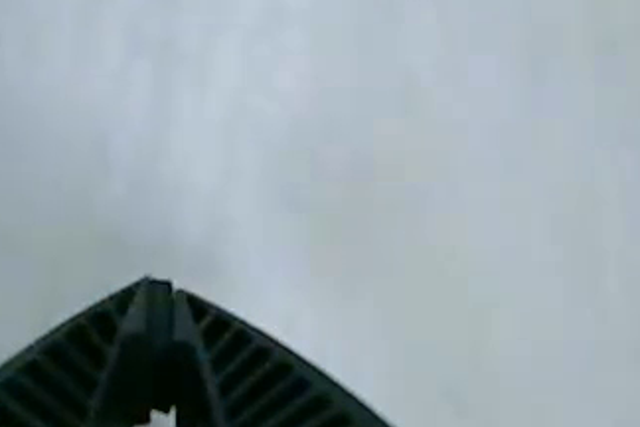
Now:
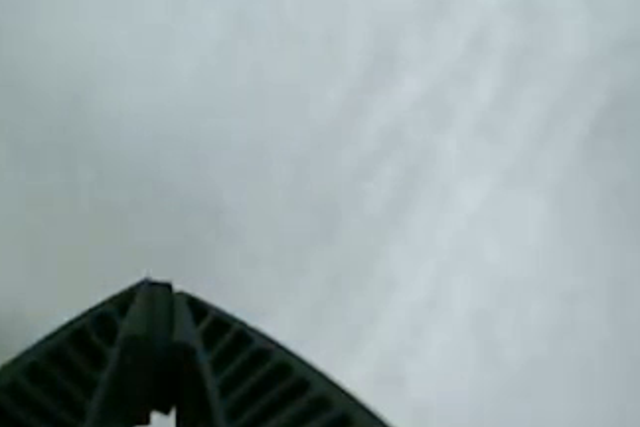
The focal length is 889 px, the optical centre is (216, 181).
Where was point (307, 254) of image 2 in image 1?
[105, 187]
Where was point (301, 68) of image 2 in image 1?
[32, 11]
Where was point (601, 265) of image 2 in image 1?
[383, 73]
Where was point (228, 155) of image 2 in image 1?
out of view
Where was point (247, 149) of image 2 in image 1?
[13, 112]
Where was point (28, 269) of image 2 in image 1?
out of view
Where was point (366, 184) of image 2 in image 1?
[135, 96]
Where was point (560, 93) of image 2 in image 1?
out of view
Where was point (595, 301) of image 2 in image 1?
[389, 111]
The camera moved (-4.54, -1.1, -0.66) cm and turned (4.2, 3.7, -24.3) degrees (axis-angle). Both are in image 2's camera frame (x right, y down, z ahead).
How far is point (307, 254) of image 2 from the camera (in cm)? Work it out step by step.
Match in image 1: (105, 187)
Lens distortion: small
With the camera's turn undone = (105, 187) rotated by (-4.2, -3.7, 24.3) degrees = (41, 192)
Disparity in x = 41 - 307 = -266 px
Pixels from centre = 41 - 216 = -175 px
Depth = (focal length * move right - pixels from centre * move ahead) / disparity = (889 * (-4.54) - (-175) * (-0.66)) / (-266) = (-4036.06 - 115.5) / (-266) = -4151.56 / (-266) = 15.6 cm
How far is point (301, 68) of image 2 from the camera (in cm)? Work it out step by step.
Match in image 1: (32, 11)
Lens distortion: small
With the camera's turn undone = (32, 11) rotated by (-4.2, -3.7, 24.3) degrees = (49, 2)
Disparity in x = 49 - 301 = -252 px
Pixels from centre = 49 - 216 = -167 px
Depth = (focal length * move right - pixels from centre * move ahead) / disparity = (889 * (-4.54) - (-167) * (-0.66)) / (-252) = (-4036.06 - 110.22) / (-252) = -4146.28 / (-252) = 16.5 cm
